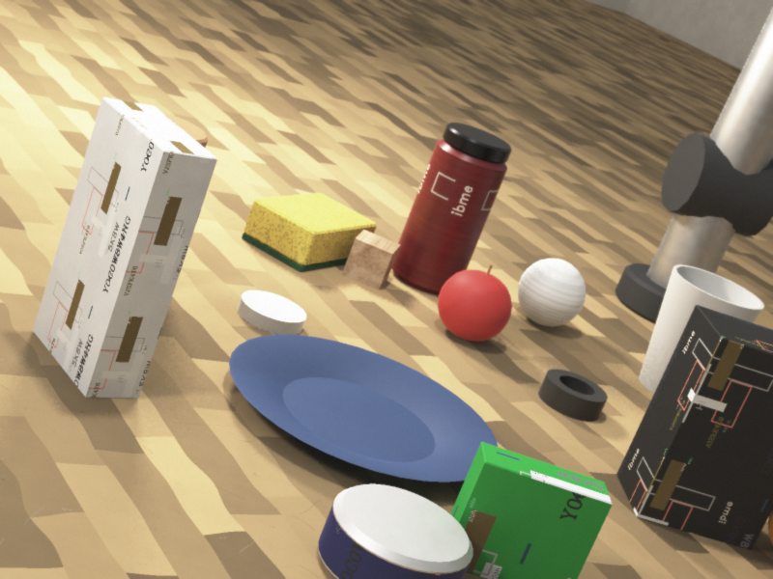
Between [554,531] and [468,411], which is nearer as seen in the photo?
[554,531]

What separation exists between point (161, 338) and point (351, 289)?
0.28 metres

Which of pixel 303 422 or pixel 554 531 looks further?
pixel 303 422

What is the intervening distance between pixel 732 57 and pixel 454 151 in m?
3.96

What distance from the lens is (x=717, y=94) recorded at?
3854 mm

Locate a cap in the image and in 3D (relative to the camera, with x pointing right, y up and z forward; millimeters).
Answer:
(271, 313), at (-89, -18, 1070)

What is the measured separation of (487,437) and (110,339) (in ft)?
0.95

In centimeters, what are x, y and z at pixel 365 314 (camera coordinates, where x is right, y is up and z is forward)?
(-1.8, -2.1, 117.9)

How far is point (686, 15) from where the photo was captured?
5149 mm

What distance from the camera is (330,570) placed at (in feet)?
2.50

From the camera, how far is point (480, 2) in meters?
3.86

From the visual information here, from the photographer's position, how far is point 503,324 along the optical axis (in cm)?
119.5

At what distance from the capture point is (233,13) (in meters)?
2.30

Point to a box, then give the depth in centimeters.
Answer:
(708,434), 96.8 centimeters

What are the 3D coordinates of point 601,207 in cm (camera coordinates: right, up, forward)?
(30.0, 11.4, 191.6)

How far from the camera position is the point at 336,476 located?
2.890 feet

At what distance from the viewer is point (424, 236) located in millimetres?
1272

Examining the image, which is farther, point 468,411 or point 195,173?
point 468,411

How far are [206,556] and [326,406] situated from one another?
238mm
